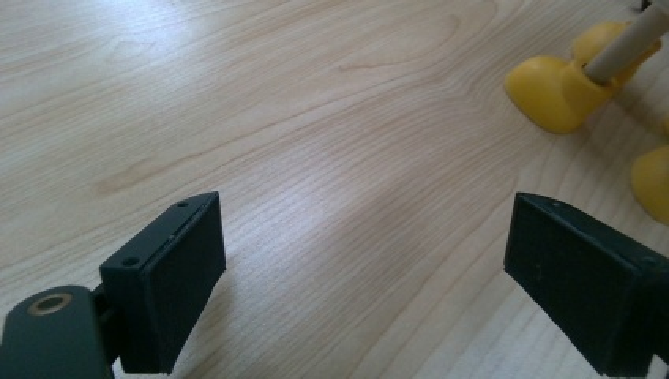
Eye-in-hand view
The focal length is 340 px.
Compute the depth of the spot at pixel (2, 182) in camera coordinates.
11.5 cm
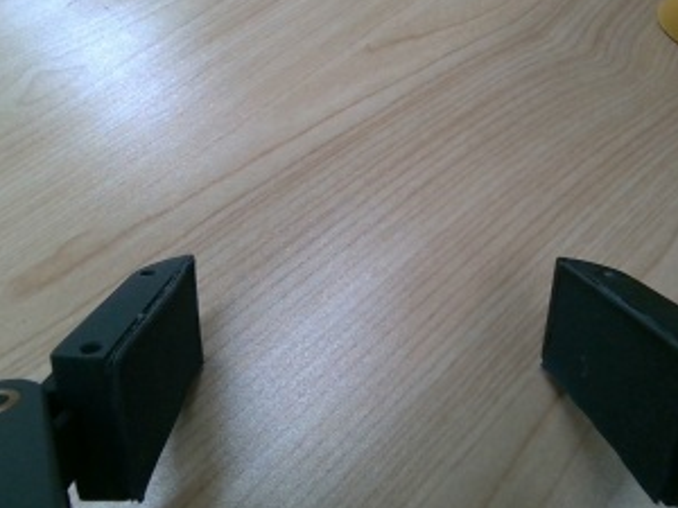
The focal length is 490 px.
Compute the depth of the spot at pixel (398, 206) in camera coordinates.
12.3 cm
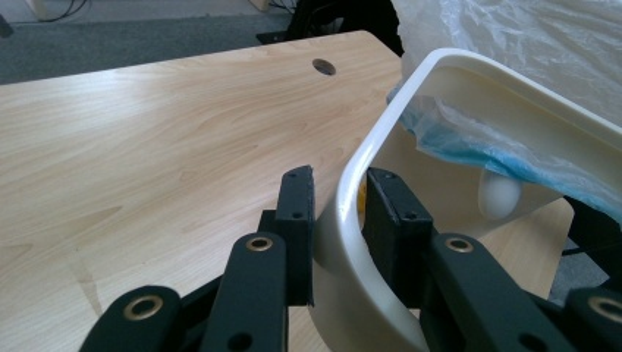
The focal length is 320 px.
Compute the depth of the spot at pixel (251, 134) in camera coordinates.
42.9 cm
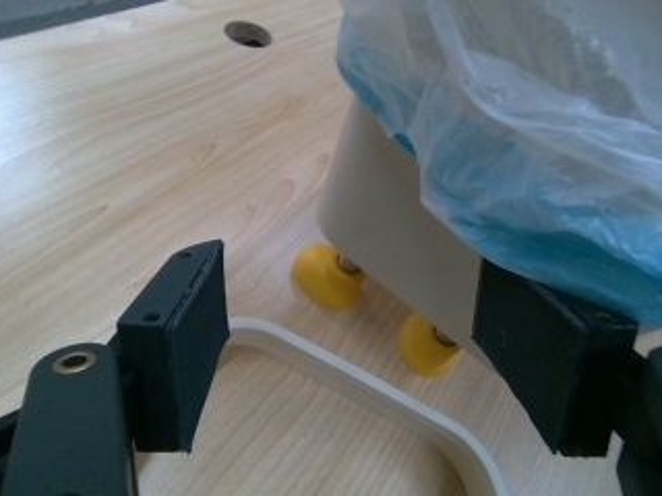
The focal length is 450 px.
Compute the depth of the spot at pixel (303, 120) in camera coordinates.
39.2 cm
